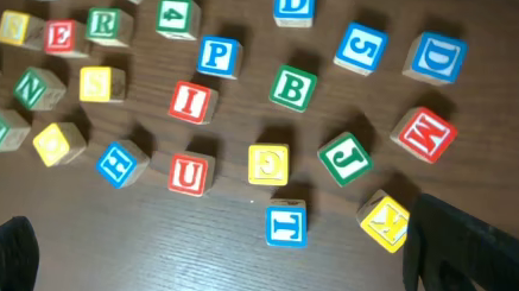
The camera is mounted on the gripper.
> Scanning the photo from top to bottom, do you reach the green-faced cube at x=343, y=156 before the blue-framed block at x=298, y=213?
yes
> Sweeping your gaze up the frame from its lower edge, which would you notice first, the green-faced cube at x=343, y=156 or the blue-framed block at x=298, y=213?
the blue-framed block
